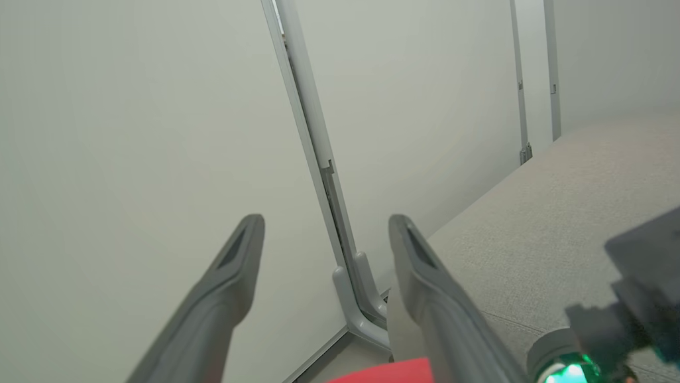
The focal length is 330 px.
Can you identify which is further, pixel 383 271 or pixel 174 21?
pixel 383 271

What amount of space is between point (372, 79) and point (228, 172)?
446 mm

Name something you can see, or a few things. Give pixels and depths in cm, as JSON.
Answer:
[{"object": "seat", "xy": [574, 204], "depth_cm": 55.6}]

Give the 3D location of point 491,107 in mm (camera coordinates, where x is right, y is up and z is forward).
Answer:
(585, 323, 1263)

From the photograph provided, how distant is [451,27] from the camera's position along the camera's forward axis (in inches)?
40.93

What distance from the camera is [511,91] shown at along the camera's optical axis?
135.8 cm

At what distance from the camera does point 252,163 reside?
2.143ft

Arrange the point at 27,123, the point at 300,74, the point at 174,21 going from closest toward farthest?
the point at 27,123
the point at 174,21
the point at 300,74

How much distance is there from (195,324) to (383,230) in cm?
87.8

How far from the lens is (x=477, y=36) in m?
1.142

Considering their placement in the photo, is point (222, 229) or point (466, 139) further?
point (466, 139)

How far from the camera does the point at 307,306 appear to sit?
77.5cm

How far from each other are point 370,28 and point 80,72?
2.046ft

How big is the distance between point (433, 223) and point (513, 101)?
27.59 inches

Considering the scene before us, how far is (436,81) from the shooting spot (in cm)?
101.9

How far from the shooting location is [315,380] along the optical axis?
0.800m

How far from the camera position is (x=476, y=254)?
0.520m

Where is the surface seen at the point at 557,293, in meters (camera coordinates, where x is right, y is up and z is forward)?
(0.273, -0.128, 0.400)
